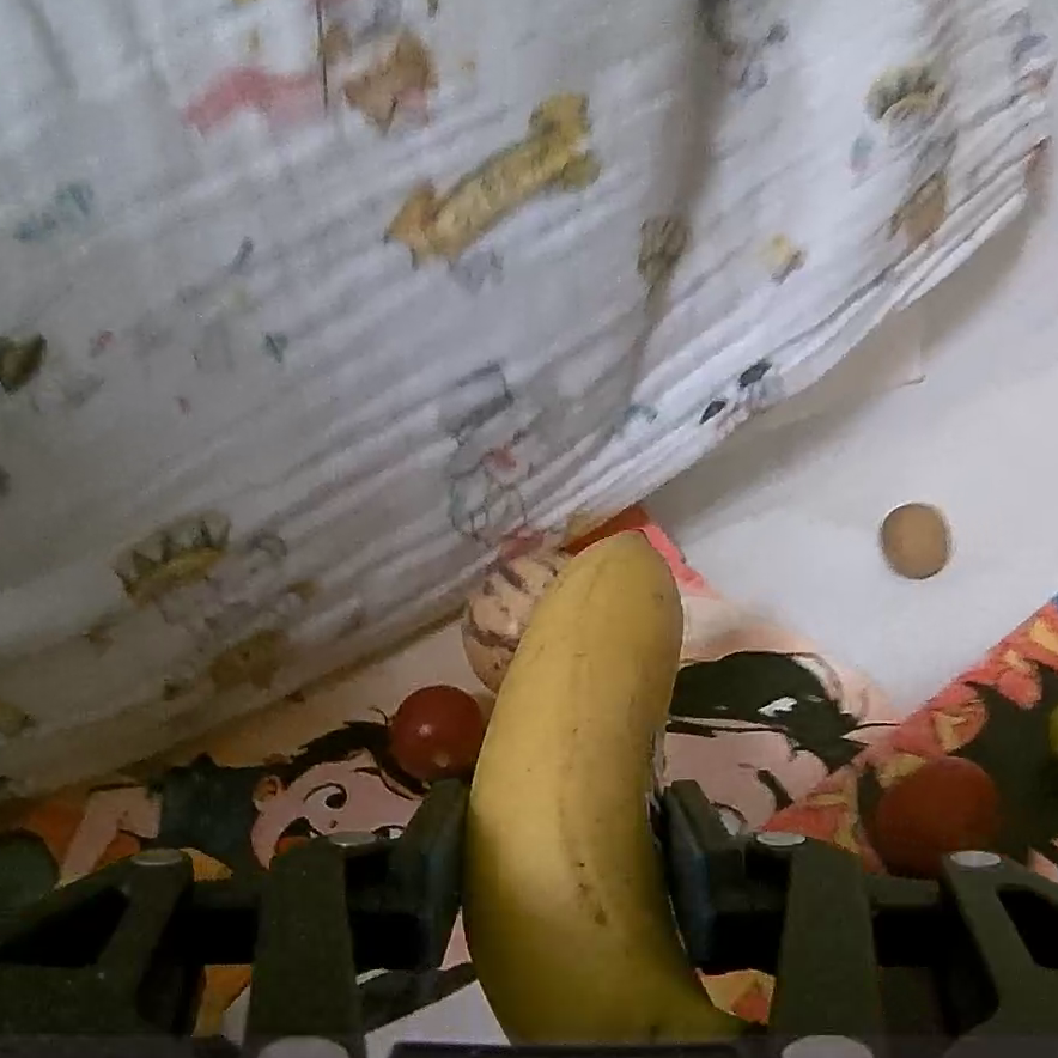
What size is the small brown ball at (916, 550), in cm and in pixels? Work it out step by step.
Physical size ≈ 2.8 cm
Opposite edges: (911, 501), (919, 580)
Apparent size = √((919 - 911)² + (580 - 501)²) = 79 px
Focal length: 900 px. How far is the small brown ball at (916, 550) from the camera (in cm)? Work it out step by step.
Distance = focal length × physical size / apparent size = 900 × 2.8 / 79 = 31.9 cm
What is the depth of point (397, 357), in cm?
24.9
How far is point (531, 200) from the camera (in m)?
0.246
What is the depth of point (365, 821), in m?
0.264
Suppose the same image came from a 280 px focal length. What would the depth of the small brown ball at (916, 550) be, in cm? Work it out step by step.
Distance = focal length × physical size / apparent size = 280 × 2.8 / 79 = 9.9 cm
